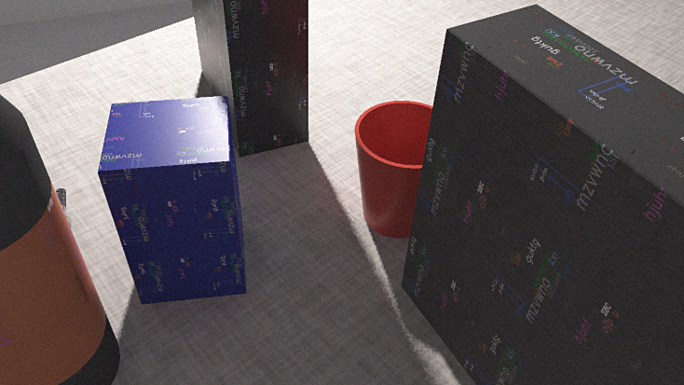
Input: Depth to the cup at (389, 180), please.
Output: approx. 0.415 m
Input: Of the two, the box at (175, 197) and the point at (587, 20), which one is farther back?
Output: the point at (587, 20)
Input: Camera-to-point at (556, 21) range?
Output: approx. 0.296 m
Input: what is distance of the point at (171, 89) to the camera
Output: approx. 0.600 m
Input: Between the box at (175, 197) and the point at (171, 89), what's the distance?
Output: approx. 0.285 m
Input: Report the depth value at the point at (160, 113).
Output: approx. 0.365 m
